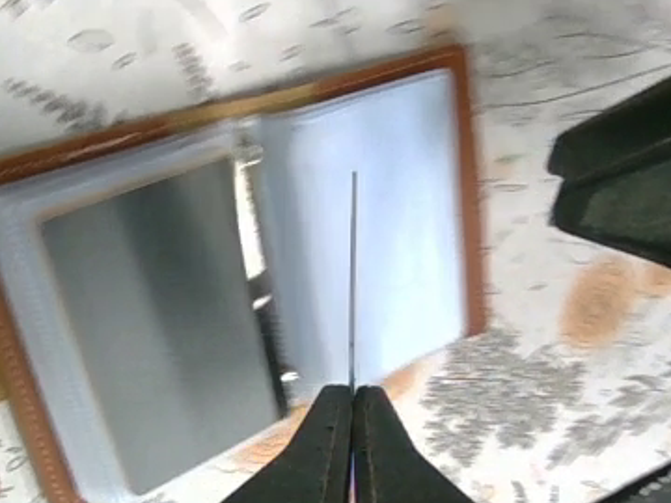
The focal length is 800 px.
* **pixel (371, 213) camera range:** 24 cm
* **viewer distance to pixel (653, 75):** 30 cm
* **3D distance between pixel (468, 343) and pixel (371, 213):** 8 cm
